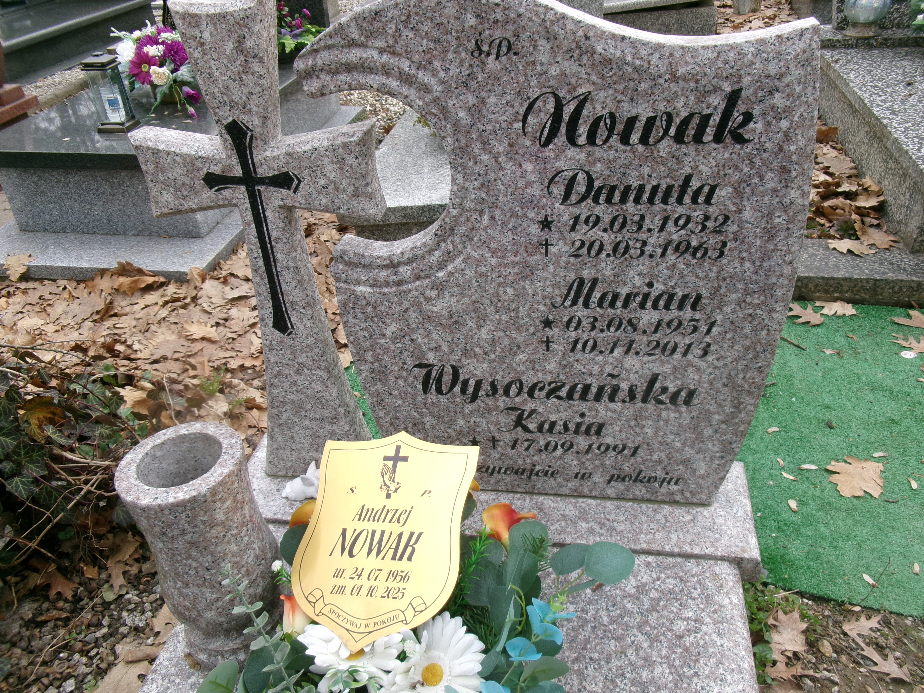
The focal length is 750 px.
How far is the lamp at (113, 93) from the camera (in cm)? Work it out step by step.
Endpoints: (93, 54), (120, 132)
Real size ≈ 30.9 cm
Apparent size = √((120 - 93)² + (132 - 54)²) = 83 px
Distance from the camera = focal length × real size / apparent size = 750 × 30.9 / 83 = 279.2 cm
